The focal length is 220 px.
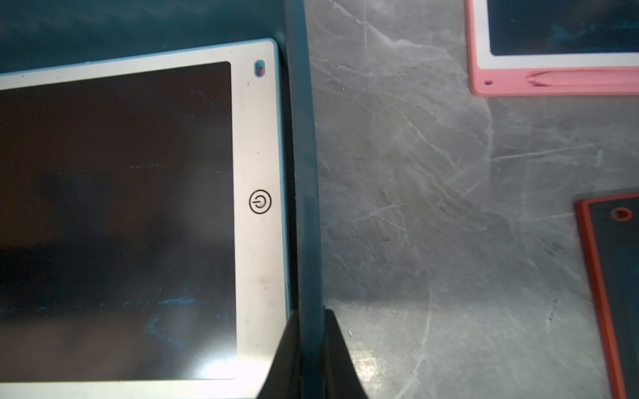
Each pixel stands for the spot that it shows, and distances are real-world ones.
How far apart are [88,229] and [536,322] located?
0.884ft

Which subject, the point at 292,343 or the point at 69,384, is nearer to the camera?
the point at 292,343

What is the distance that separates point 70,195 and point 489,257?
25.8cm

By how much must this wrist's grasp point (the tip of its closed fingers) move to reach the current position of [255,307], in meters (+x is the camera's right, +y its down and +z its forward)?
(-0.030, 0.004, 0.022)

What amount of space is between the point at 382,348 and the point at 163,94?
0.196 metres

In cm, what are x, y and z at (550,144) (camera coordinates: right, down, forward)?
(15.5, -3.0, 14.5)

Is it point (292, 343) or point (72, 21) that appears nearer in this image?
point (292, 343)

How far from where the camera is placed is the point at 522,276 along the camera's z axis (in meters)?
0.138

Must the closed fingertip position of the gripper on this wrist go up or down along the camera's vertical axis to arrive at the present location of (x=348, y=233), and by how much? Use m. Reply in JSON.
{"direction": "up", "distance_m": 0.027}

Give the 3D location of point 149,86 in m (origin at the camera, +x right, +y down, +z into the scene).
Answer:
(-0.097, -0.060, 0.133)

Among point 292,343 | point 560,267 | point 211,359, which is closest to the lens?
point 292,343

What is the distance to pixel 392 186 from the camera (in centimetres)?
14.9

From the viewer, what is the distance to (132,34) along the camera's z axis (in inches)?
5.38

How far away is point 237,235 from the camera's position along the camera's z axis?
0.404 feet

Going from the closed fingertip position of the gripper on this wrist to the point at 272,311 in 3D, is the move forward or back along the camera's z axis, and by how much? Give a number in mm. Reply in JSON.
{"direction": "forward", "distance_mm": 20}

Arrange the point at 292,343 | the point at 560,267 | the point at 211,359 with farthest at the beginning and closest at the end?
1. the point at 560,267
2. the point at 211,359
3. the point at 292,343

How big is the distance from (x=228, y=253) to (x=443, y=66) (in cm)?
18.2

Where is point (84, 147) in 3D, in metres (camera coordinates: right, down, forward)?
(-0.138, -0.027, 0.135)

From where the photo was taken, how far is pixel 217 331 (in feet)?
0.388

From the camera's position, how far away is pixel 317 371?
69mm

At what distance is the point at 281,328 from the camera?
113 mm

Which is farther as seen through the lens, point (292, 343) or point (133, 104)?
point (133, 104)

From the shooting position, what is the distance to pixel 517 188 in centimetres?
14.4

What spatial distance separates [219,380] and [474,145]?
0.198m

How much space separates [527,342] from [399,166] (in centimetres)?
12.3

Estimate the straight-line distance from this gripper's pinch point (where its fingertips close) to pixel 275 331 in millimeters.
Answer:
30

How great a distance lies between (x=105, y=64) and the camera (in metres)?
0.137
